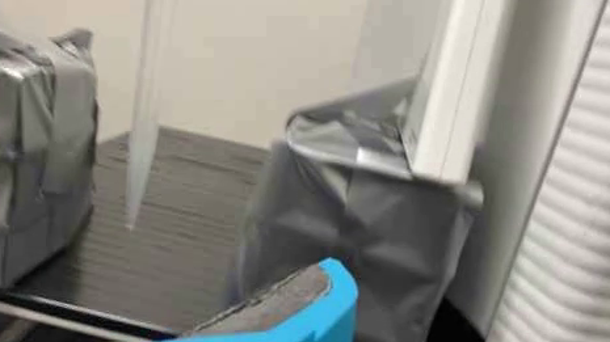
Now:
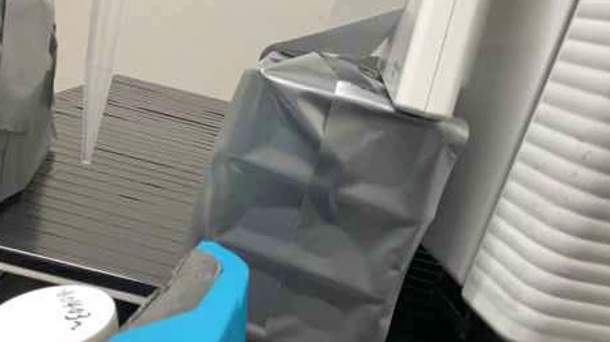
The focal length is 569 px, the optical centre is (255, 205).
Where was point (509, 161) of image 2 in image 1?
[524, 222]
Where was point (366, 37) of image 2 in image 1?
[385, 101]
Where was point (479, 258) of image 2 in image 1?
[500, 313]
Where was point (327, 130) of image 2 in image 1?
[350, 195]
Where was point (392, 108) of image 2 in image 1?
[410, 175]
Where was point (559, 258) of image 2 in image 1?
[574, 315]
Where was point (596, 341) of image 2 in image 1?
out of view
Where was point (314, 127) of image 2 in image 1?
[338, 193]
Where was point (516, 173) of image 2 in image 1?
[531, 232]
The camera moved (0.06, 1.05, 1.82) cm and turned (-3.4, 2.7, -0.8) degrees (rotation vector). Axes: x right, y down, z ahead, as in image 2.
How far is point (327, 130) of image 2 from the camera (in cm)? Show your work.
In image 1: (350, 195)
Lens distortion: small
Corrected for the turn = (350, 195) rotated by (3.4, -2.7, 0.8) degrees = (323, 162)
Parallax in y = 162 − 130 = 32 px
Pixels from centre = 162 − 205 = -43 px
Depth = (focal length × move down − pixels from centre × move ahead) / parallax = (569 × 1.05 − (-43) × 1.82) / 32 = (597.45 − (-78.26)) / 32 = 675.71 / 32 = 21.1 cm
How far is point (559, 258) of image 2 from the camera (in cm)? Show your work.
In image 1: (574, 315)
Lens distortion: too large to triangulate
Depth ≈ 20.0 cm
